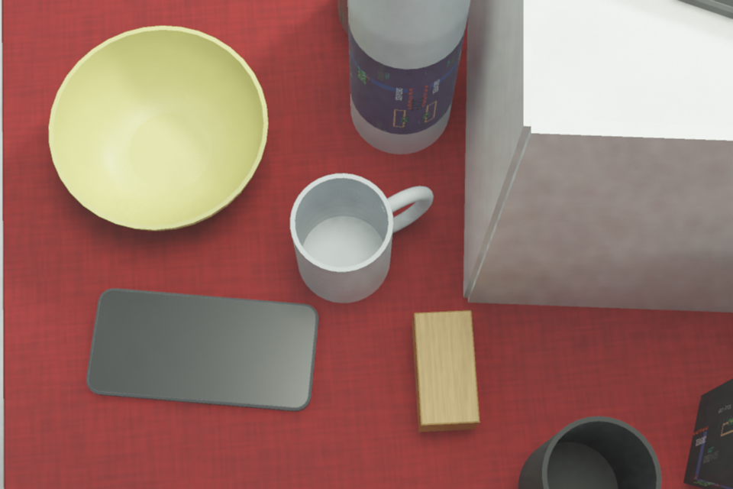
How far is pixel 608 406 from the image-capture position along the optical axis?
0.814 metres

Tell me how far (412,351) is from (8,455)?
0.294 m

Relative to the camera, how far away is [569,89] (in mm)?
526

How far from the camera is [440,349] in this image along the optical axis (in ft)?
2.580

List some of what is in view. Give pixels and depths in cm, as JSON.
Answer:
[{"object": "bowl", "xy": [158, 127], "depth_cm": 86.8}, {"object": "phone", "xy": [203, 349], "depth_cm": 81.6}]

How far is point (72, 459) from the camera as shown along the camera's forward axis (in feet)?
2.632

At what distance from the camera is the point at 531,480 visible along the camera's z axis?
0.735m

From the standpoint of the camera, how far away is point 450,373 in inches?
30.78

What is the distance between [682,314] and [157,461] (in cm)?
39.0

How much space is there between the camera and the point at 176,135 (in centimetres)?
86.6

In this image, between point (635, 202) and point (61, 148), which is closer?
point (635, 202)

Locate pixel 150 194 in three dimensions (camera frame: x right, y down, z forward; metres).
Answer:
(-0.160, -0.037, 0.852)

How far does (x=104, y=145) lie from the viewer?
857mm

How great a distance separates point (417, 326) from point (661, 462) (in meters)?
0.197

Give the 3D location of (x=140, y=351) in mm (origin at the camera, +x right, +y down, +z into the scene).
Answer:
(-160, 76, 816)

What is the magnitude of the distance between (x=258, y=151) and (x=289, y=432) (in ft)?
0.655

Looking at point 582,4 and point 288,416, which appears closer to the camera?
point 582,4
